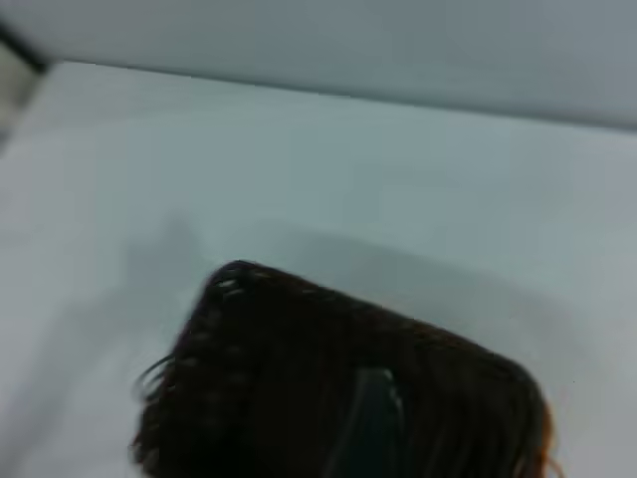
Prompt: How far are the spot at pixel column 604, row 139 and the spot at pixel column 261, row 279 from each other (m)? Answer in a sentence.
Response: The segment joining the spot at pixel column 604, row 139 and the spot at pixel column 261, row 279 has a length of 0.370m.

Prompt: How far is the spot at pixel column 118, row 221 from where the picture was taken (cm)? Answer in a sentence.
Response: In camera coordinates, the spot at pixel column 118, row 221 has a depth of 80.1cm.

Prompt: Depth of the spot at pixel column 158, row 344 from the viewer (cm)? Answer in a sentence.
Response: In this image, the depth of the spot at pixel column 158, row 344 is roughly 69.8cm.

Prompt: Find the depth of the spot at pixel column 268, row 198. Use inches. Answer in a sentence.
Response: The camera sees the spot at pixel column 268, row 198 at a depth of 28.8in.

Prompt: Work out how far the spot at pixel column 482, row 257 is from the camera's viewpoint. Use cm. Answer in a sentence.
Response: In this image, the depth of the spot at pixel column 482, row 257 is roughly 60.4cm.

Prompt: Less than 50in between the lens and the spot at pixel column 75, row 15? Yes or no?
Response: yes

